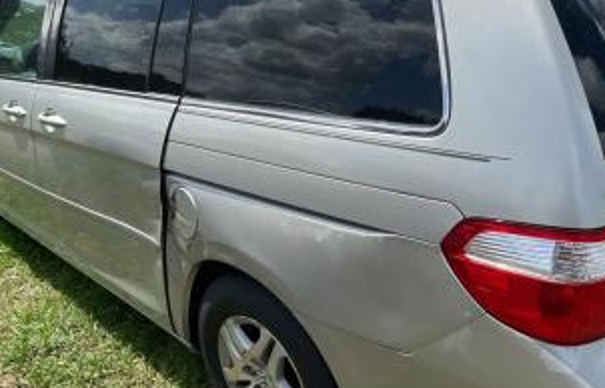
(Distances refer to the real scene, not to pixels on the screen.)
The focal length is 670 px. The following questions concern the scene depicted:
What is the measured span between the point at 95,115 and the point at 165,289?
75 centimetres

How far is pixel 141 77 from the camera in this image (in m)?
2.63

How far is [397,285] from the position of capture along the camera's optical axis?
1.65 metres

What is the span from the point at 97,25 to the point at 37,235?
4.22ft

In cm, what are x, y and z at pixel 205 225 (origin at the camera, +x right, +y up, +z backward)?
(-30, -10, -221)

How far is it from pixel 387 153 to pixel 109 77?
153cm

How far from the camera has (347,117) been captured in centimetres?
183

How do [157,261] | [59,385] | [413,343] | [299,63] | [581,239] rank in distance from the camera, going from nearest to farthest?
[581,239], [413,343], [299,63], [157,261], [59,385]

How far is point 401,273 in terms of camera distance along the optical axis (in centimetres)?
164

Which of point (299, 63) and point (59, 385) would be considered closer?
point (299, 63)

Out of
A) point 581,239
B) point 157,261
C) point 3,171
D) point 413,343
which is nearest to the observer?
point 581,239

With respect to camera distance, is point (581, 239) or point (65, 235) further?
point (65, 235)

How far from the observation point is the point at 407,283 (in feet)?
5.35

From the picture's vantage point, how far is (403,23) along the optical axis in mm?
1758

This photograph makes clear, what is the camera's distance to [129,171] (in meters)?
2.59

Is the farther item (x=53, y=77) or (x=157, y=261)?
(x=53, y=77)

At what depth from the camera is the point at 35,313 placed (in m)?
3.69

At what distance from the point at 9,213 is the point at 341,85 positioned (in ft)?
9.24

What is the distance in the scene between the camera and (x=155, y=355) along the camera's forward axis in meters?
3.22

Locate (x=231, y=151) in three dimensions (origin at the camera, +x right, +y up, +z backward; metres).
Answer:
(-0.21, 0.14, -2.11)

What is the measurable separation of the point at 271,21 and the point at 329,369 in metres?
1.08

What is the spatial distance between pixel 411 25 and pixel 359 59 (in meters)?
0.18

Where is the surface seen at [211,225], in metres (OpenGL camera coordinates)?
(-0.28, -0.09, -2.18)
